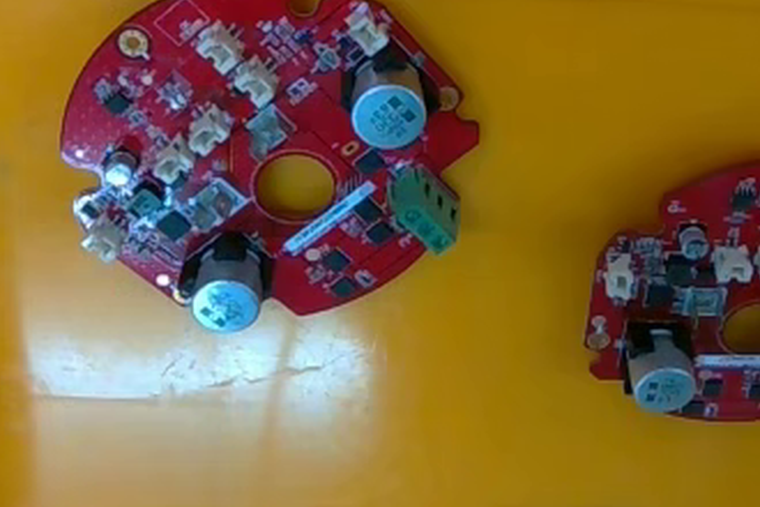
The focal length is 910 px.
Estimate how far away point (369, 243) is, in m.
0.228
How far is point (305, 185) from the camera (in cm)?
22.1
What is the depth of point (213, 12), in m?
0.193
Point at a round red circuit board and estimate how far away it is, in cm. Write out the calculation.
Pixel: (164, 81)
Endpoints: (66, 118), (445, 167)
Apparent span = √((445 − 66)² + (167 − 118)²) = 382 px
Actual span ≈ 8.7 cm
Depth = focal length × actual span ÷ apparent span = 910 × 8.7 ÷ 382 = 20.7 cm
